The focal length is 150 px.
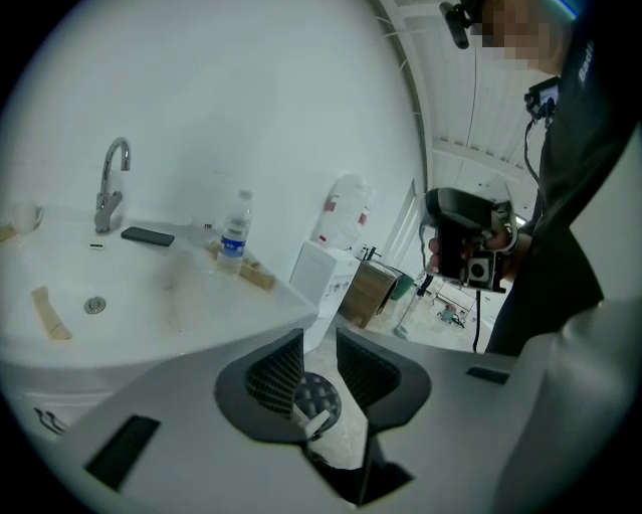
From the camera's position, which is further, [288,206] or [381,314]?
[381,314]

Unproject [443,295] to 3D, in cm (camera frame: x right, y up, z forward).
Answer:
(374.9, -118.4, 384.2)

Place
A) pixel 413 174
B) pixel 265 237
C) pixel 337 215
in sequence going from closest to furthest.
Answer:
pixel 265 237 → pixel 337 215 → pixel 413 174

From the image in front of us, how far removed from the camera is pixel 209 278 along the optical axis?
0.33 meters

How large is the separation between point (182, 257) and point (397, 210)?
2418 mm

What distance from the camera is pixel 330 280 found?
2.701 feet

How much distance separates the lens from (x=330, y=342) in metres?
1.30

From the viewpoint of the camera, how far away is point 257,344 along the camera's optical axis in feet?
0.71

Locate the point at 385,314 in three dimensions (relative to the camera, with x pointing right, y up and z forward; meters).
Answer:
(1.044, -0.936, 2.279)

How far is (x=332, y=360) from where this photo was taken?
1113 millimetres

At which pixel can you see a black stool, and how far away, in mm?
[317, 392], 611 mm

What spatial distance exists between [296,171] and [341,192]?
0.28 meters

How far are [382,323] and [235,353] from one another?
86.16 inches

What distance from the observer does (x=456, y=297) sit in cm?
357.1

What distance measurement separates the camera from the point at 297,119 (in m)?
0.54

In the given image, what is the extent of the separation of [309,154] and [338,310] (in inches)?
66.41

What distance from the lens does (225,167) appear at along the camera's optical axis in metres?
0.45

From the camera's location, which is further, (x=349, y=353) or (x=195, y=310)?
(x=195, y=310)
